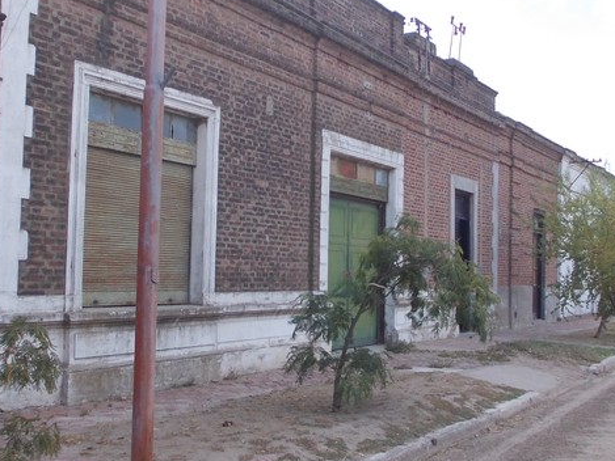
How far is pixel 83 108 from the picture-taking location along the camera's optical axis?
856cm

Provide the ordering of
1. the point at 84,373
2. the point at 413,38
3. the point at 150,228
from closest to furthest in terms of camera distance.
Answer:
the point at 150,228
the point at 84,373
the point at 413,38

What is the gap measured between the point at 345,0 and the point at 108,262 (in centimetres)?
738

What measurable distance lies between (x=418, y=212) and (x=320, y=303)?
831 cm

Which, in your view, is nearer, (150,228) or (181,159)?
(150,228)

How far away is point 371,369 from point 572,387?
5.50m

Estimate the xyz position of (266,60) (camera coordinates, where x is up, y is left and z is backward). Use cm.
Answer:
(261, 62, -1149)

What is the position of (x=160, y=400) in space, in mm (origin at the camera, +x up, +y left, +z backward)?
(-1966, 1703, -8732)

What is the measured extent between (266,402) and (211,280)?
224 centimetres

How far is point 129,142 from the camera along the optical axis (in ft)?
30.4

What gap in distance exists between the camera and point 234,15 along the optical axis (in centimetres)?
1082

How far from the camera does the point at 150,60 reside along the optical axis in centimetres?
578

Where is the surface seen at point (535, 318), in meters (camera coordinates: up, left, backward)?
(-2.71, -7.00, -23.15)

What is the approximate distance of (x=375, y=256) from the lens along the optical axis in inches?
315

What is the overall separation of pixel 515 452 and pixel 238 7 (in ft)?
23.3

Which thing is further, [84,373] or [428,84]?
[428,84]

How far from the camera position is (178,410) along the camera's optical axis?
8.19 meters

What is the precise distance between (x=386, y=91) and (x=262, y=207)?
15.6 ft

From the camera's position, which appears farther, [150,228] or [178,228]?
[178,228]

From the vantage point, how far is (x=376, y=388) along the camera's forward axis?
961cm

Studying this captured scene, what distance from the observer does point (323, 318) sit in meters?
7.89

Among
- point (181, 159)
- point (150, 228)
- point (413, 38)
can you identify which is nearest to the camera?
point (150, 228)

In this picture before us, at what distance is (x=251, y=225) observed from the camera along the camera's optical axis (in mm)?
11192
